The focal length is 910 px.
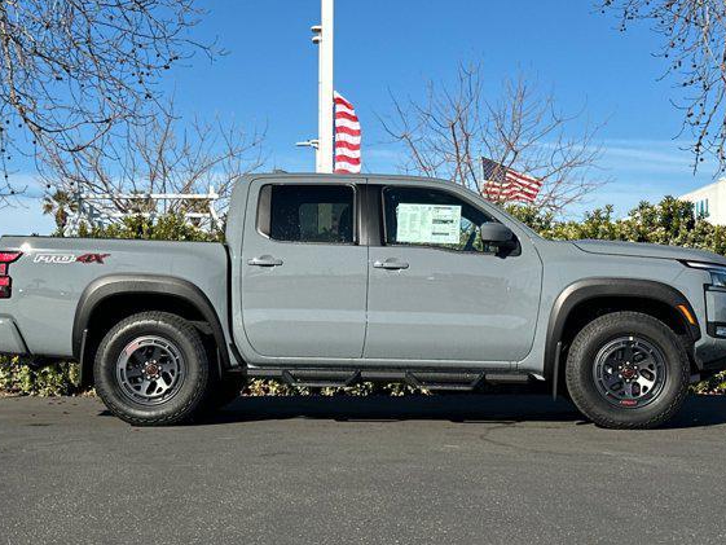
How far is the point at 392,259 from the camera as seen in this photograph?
6.88 metres

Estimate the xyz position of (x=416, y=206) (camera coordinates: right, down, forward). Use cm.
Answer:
(42, -52, 717)

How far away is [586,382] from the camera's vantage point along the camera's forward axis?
679 centimetres

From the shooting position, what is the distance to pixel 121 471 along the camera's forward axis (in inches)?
212

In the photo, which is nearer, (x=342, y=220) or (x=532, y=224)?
(x=342, y=220)

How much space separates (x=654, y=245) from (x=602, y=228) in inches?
92.9

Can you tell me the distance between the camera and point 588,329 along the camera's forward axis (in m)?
6.85

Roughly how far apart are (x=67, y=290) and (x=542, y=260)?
3635 millimetres

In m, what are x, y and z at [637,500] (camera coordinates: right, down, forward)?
(1.44, 1.19, 4.76)

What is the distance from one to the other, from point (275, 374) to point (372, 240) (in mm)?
1273

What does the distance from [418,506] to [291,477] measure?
942 mm

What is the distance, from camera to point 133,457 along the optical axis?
5.79 m

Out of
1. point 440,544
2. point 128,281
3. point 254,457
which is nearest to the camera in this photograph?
point 440,544

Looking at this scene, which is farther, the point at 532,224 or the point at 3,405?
the point at 532,224

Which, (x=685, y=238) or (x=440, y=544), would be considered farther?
(x=685, y=238)

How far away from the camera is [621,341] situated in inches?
268

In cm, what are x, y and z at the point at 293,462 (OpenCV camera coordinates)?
(-43, 118, 562)

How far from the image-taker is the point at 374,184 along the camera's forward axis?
718 cm

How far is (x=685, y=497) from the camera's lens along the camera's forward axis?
483cm

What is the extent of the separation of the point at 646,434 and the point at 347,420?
2323 mm

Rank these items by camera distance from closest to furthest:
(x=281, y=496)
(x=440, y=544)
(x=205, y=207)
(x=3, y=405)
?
(x=440, y=544) < (x=281, y=496) < (x=3, y=405) < (x=205, y=207)

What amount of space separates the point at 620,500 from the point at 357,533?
150 centimetres

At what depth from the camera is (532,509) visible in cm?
457
